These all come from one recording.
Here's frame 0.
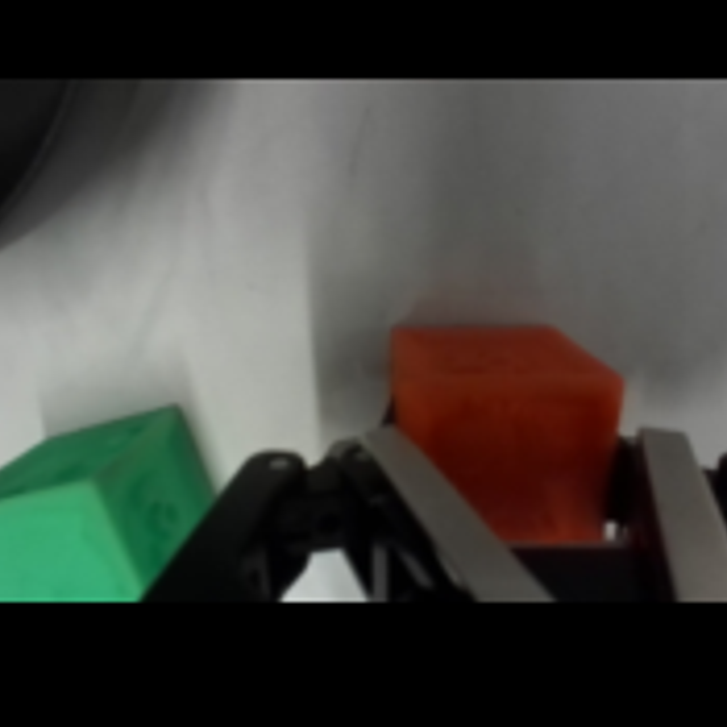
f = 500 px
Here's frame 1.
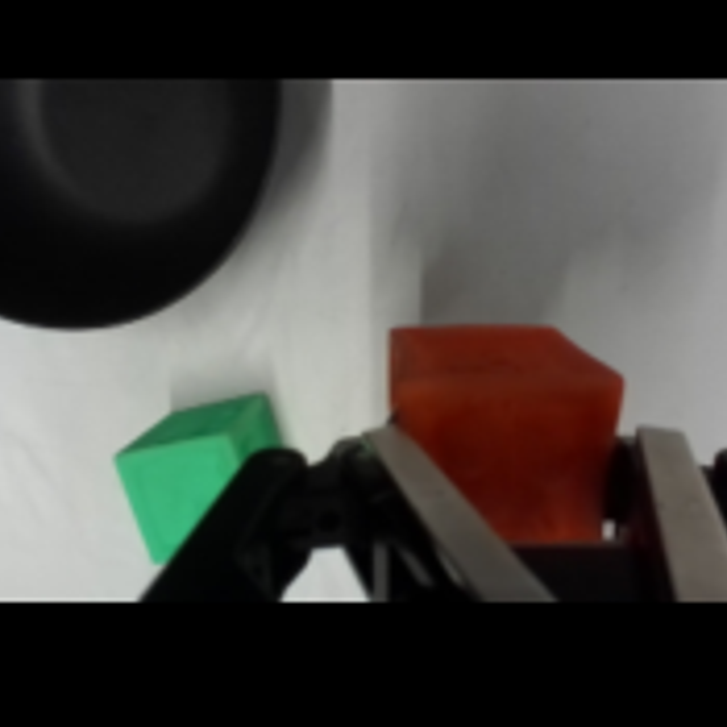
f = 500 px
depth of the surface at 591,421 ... 0.116 m.
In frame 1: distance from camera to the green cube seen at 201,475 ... 0.217 m.
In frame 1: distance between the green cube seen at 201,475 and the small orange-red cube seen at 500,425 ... 0.145 m.
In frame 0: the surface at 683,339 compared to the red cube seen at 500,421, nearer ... The red cube seen at 500,421.
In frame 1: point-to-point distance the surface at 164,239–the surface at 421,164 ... 0.122 m.
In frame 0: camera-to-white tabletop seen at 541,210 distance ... 0.147 m.
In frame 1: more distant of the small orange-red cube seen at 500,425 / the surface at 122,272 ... The surface at 122,272.
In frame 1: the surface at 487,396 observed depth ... 0.116 m.
